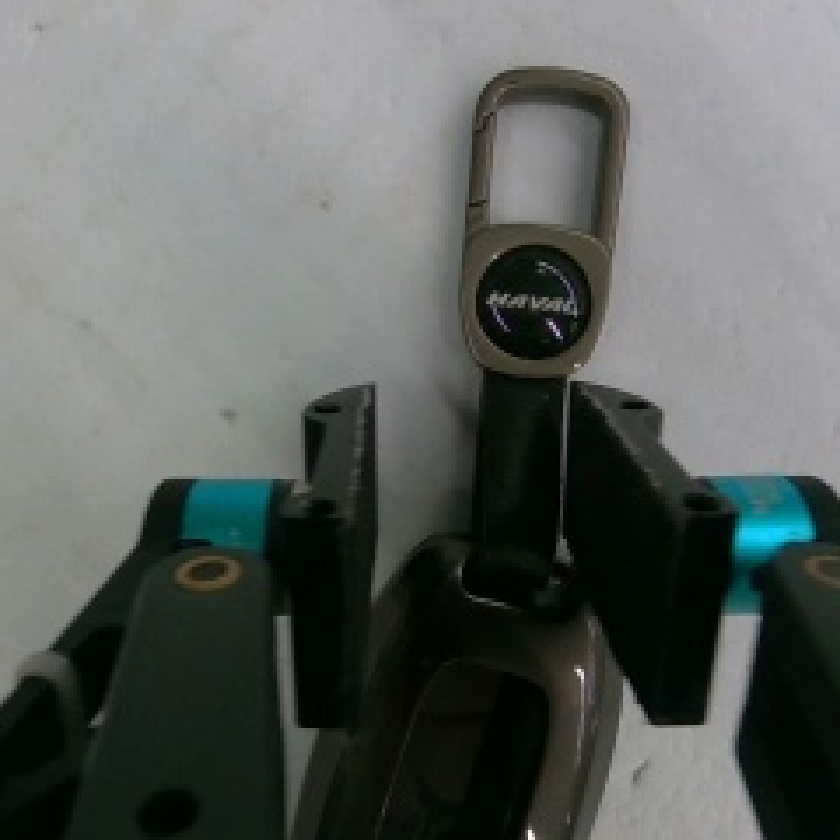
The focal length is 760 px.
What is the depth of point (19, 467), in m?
0.120
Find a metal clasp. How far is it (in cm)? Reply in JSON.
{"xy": [551, 131], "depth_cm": 10.8}
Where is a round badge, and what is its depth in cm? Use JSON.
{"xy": [530, 302], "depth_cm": 9.3}
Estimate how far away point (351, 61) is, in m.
0.109
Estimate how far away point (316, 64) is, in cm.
11.0
